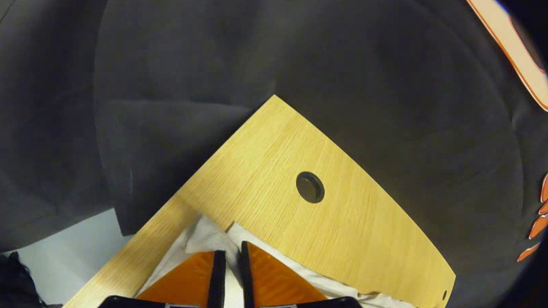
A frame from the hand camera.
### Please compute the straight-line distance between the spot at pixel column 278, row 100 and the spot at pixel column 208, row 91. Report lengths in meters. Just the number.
0.147

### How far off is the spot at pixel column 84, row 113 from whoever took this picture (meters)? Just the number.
0.244

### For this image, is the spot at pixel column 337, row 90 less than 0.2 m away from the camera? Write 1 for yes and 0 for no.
0

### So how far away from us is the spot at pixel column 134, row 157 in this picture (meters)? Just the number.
0.395

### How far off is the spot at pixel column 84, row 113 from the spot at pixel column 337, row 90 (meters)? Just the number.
0.423

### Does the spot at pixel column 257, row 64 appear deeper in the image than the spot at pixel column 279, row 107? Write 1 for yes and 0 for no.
0

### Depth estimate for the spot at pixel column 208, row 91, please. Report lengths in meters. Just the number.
0.360

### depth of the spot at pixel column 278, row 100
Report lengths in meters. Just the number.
0.439

